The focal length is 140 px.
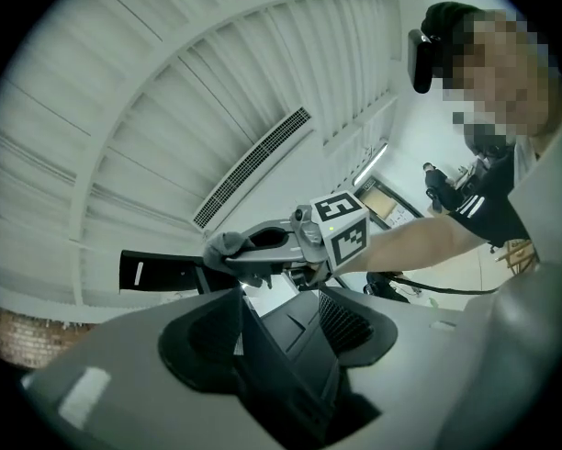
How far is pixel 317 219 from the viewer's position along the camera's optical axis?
0.171m

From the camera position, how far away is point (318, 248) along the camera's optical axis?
16.8cm

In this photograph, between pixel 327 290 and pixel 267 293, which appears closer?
pixel 327 290

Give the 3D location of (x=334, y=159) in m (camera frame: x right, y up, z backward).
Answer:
(0.955, 1.166, -2.235)

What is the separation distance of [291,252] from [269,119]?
1399 millimetres

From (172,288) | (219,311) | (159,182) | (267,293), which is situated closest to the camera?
(219,311)

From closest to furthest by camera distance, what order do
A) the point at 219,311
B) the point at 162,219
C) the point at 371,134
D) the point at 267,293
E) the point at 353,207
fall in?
1. the point at 219,311
2. the point at 353,207
3. the point at 162,219
4. the point at 371,134
5. the point at 267,293

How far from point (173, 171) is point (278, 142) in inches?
35.29

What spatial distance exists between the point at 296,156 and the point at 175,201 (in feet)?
3.991

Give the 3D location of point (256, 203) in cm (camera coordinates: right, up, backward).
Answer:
(-25.0, 22.2, -139.8)

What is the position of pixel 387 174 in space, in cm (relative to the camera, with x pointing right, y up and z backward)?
(271.0, 127.0, -292.4)

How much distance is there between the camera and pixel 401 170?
2.622m

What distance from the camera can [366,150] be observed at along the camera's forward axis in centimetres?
200.1

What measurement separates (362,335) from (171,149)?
1.293m

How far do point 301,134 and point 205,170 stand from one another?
3.014 ft

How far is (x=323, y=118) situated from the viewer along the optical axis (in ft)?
4.751

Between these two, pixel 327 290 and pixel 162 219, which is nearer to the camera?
pixel 327 290

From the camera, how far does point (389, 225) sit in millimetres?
2951

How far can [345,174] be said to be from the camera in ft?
9.695

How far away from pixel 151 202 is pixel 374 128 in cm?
377.5

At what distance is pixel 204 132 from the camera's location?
87.3 cm

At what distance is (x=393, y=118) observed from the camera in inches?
81.39

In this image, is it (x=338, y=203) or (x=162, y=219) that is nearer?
(x=338, y=203)
